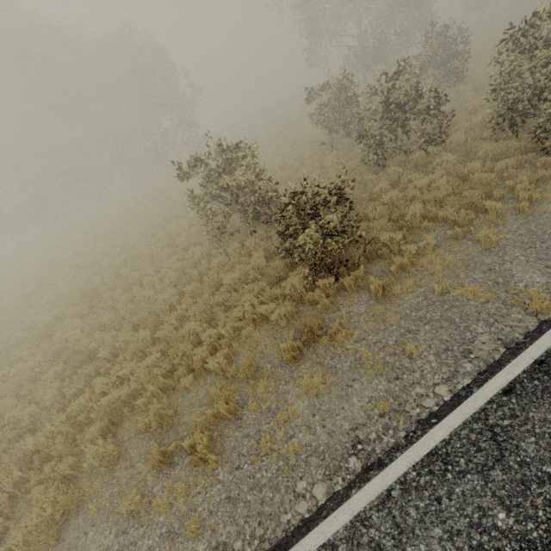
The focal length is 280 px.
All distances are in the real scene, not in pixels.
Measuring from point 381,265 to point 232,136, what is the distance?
32518 mm

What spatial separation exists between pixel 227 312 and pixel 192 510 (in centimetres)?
460

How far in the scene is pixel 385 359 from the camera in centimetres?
499

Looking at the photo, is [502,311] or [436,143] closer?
[502,311]

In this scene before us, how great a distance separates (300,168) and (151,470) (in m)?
14.6

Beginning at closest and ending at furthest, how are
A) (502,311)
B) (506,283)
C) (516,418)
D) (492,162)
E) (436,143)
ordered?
(516,418) < (502,311) < (506,283) < (492,162) < (436,143)

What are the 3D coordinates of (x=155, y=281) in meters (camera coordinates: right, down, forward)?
(-4.73, 0.22, 10.85)

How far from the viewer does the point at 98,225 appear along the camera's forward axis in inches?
877

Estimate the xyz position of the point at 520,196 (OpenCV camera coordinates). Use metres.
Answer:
(6.02, -1.93, 6.77)

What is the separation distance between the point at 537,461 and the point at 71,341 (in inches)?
443

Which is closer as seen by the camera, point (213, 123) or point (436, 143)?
point (436, 143)

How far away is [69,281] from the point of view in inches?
583

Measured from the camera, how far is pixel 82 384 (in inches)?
284

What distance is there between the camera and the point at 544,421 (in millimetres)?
3404

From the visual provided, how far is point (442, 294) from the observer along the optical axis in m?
5.61

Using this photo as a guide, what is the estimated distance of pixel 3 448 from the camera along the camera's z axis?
21.4 ft

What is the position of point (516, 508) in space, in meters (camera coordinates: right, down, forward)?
(2.56, 2.48, 2.94)

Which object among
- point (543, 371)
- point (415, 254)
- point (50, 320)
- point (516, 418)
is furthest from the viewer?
point (50, 320)

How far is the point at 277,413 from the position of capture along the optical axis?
4.81 m

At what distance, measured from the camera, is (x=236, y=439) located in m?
4.84

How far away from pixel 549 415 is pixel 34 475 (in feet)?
30.5

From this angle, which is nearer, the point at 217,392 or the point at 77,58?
the point at 217,392
